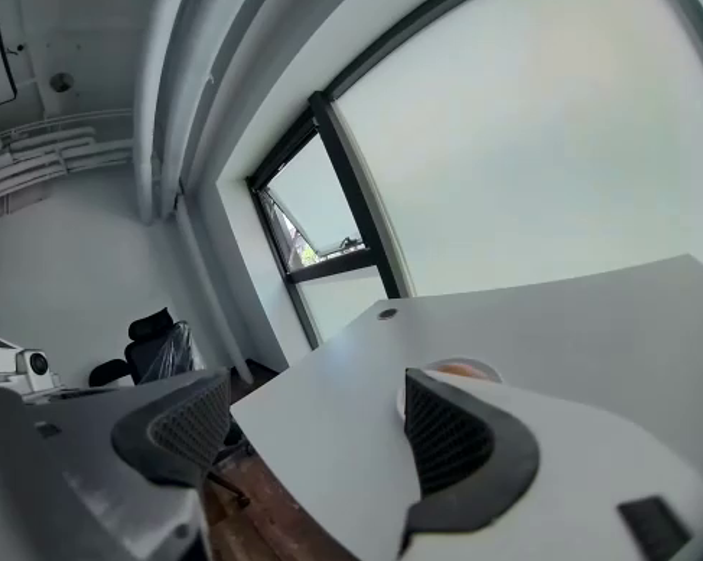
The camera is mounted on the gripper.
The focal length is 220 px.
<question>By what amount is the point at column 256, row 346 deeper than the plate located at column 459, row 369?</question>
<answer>173.5 cm</answer>
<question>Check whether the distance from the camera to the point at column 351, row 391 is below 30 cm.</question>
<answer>no</answer>
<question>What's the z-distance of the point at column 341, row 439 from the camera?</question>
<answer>28.7 cm</answer>
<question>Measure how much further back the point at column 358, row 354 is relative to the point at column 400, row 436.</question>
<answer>24.1 cm</answer>
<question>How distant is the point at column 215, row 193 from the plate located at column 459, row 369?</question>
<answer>171.9 cm</answer>
